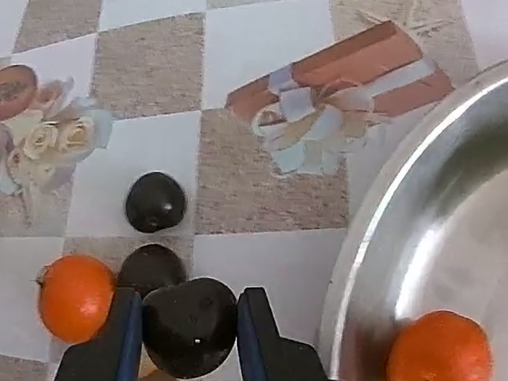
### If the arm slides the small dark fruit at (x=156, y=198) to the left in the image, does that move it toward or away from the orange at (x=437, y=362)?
Away from.

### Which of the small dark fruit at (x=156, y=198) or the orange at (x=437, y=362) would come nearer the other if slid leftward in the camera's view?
The orange.

